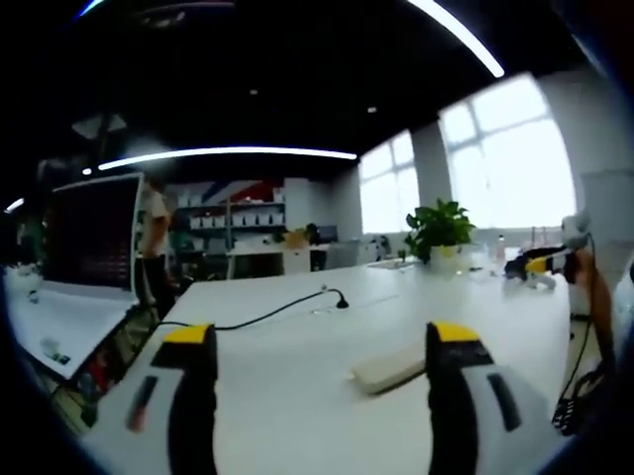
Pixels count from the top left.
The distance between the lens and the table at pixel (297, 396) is 22.0 centimeters.
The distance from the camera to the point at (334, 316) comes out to 52.3 centimeters.
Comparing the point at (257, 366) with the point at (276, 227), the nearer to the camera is the point at (257, 366).
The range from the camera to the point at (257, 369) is 28.1 centimeters.
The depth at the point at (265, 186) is 497.3 centimeters.
